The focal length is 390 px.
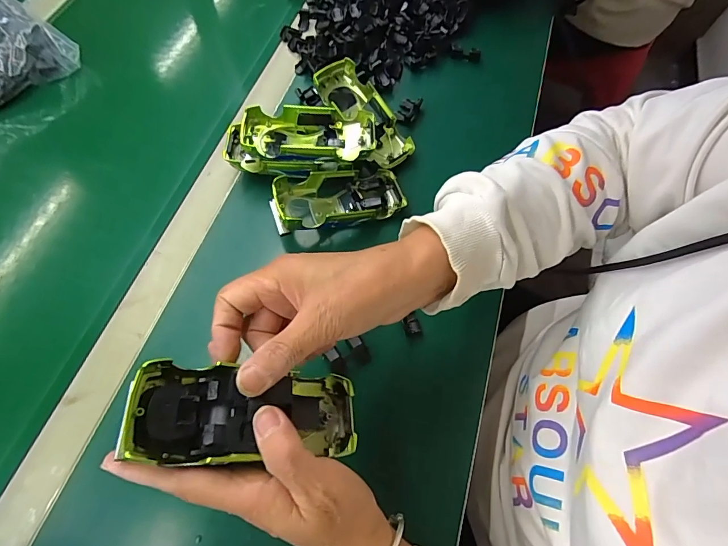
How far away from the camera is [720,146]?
8.87 inches

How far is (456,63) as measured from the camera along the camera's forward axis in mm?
509

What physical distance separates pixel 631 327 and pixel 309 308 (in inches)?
7.58

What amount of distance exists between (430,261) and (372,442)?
0.679ft

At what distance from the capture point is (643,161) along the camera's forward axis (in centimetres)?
26.5

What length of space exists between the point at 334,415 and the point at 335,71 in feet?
1.215

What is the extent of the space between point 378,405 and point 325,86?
35.1 centimetres

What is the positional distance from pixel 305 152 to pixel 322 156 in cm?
1.6

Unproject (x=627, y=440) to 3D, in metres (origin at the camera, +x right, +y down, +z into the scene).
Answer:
(0.143, 0.091, 0.214)

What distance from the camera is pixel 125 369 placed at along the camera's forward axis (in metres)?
0.349

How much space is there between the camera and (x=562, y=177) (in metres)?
0.275

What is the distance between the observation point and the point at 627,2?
851 mm

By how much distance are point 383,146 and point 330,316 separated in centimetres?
28.2

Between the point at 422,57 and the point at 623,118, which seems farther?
the point at 422,57

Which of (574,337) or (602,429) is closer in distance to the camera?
(602,429)

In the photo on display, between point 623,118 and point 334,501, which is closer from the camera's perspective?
point 334,501

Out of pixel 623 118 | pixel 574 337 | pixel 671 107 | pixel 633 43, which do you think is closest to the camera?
pixel 671 107

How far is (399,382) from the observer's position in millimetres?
386

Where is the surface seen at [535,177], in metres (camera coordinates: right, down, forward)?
(0.120, -0.066, 0.274)

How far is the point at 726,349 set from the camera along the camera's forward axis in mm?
180

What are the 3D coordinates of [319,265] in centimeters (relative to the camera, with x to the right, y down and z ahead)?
(-2.7, -0.4, 24.0)

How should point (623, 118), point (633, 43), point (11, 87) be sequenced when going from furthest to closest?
point (633, 43) > point (11, 87) > point (623, 118)

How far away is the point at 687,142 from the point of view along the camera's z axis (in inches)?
9.53
